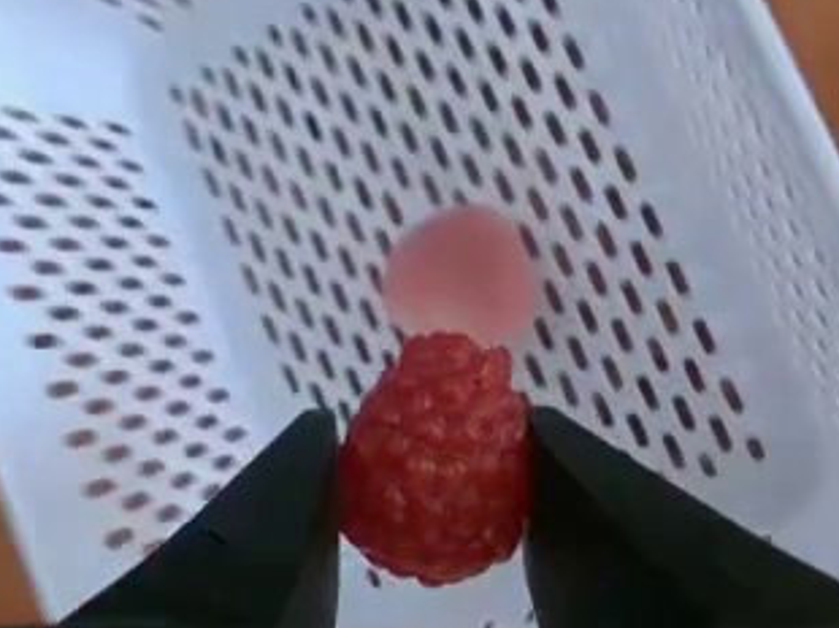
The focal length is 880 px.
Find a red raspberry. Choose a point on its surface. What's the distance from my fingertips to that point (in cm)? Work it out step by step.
Where the fingertips would meet: pixel (440, 446), depth ≈ 10.9 cm
Red raspberry: pixel (437, 442), depth ≈ 9.4 cm
Ahead = object depth - fingertip depth = 9.4 - 10.9 = -1.5 cm
Right of the fingertips ≈ -0.2 cm
Down from the fingertips ≈ -0.3 cm
Total distance = √(ahead² + right² + down²) = √((-1.5)² + (-0.2)² + (-0.3)²) = 1.5 cm
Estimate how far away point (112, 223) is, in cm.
22.2
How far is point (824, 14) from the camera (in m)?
0.181
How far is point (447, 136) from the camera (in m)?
0.218
